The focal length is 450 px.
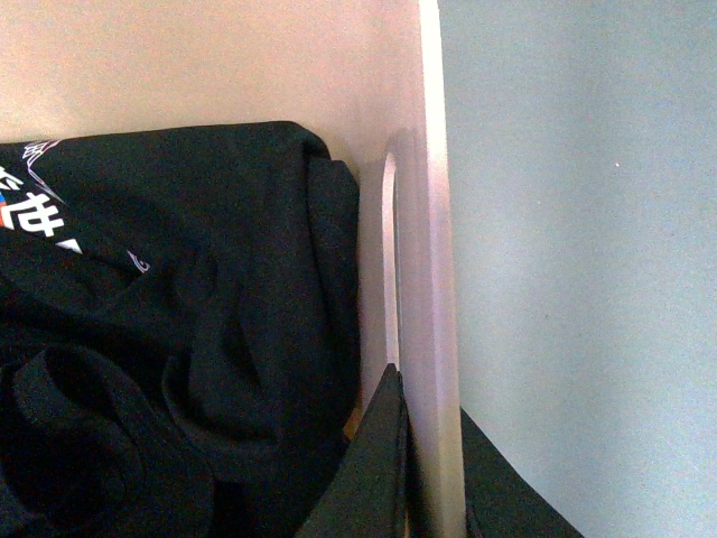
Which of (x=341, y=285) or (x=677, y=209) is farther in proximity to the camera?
(x=677, y=209)

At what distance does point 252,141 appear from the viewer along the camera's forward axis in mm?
202

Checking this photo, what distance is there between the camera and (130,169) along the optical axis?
207 mm

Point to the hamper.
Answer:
(225, 57)

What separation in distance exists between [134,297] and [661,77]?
1.571 feet

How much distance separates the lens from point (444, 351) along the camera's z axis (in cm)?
6.8

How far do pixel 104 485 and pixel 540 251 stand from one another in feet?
1.104

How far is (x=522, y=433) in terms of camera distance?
0.339 m

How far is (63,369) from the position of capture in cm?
20.0

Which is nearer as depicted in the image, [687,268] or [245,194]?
[245,194]

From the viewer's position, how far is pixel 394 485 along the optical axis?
0.065m

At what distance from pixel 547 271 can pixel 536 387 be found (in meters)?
0.094

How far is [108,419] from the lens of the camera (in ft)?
0.656

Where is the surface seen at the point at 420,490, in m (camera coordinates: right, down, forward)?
(0.011, 0.037, 0.077)

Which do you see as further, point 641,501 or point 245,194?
point 641,501

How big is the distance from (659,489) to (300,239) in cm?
34.5

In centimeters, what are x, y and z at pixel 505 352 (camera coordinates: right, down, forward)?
(11.6, 6.2, 35.2)

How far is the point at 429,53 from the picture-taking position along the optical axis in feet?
0.227
